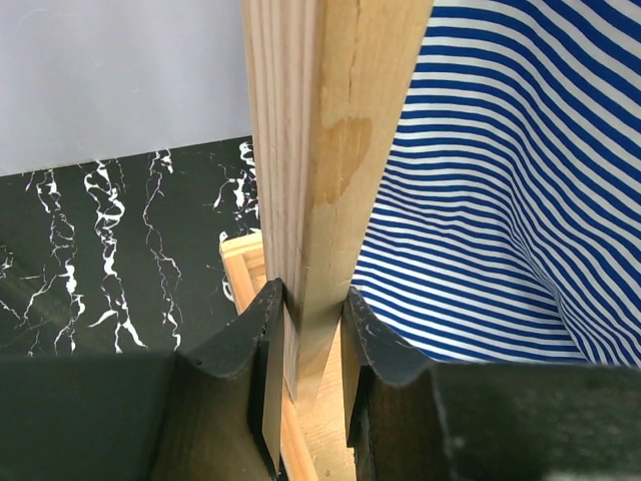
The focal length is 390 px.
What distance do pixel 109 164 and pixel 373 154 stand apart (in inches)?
16.67

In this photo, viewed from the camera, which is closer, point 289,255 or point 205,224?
point 289,255

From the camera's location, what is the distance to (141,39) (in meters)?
0.335

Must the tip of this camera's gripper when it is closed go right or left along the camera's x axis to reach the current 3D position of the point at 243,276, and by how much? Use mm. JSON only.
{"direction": "left", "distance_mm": 59}

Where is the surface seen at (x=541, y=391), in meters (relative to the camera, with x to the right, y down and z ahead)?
(0.019, 0.012, 0.033)

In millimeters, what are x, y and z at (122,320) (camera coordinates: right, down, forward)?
(-170, 65, 330)

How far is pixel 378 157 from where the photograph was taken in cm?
7.8

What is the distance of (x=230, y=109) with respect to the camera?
0.424 m

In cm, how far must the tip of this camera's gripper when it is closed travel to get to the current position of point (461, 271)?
18.4

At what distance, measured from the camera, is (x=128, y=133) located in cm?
40.8

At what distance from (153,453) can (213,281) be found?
0.332 meters

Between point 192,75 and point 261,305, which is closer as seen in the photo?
point 261,305

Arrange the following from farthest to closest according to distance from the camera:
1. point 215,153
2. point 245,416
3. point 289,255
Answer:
point 215,153 > point 289,255 > point 245,416

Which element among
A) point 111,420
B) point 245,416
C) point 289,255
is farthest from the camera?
point 289,255

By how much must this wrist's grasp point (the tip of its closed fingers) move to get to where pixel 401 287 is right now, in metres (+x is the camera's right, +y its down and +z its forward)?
(0.066, 0.015, 0.168)

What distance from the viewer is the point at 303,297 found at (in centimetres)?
11.9

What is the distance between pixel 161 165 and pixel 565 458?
45.1cm

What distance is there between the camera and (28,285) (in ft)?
1.114

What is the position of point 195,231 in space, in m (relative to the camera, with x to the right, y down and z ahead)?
(-0.124, -0.012, 0.383)

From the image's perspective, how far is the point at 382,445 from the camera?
0.066 metres

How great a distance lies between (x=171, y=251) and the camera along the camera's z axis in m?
0.369

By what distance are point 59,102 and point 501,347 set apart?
437 mm

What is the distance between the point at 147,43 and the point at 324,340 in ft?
1.056

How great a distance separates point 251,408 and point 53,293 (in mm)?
351

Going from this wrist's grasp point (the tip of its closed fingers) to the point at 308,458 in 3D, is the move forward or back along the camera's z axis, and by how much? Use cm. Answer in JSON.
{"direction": "forward", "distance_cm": 9.1}

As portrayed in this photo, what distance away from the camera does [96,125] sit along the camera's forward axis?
0.389 m
